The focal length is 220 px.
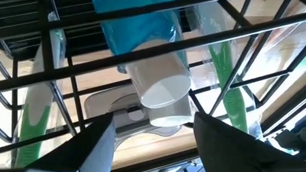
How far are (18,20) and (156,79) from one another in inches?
4.32

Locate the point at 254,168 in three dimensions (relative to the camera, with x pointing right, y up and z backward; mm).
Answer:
(28, -23, -64)

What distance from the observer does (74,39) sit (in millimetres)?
165

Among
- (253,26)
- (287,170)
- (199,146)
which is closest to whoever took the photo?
(287,170)

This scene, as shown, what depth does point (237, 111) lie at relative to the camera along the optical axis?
0.131 metres

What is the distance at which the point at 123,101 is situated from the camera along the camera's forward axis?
135mm

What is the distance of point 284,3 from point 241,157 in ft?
0.274

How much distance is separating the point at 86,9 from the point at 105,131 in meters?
0.100

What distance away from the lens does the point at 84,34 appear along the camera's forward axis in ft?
0.543

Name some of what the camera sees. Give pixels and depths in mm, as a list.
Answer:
- white cap (163,83): 85 mm

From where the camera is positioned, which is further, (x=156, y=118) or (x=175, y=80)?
(x=156, y=118)

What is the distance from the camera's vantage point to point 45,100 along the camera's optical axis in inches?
4.45

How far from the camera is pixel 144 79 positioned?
8.5cm

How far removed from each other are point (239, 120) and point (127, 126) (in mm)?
65

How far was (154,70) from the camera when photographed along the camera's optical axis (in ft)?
0.274

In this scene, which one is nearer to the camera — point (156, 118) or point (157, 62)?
point (157, 62)

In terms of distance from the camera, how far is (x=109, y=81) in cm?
23.3

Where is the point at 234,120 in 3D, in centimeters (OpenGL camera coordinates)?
(4.7, -2.0, -13.3)
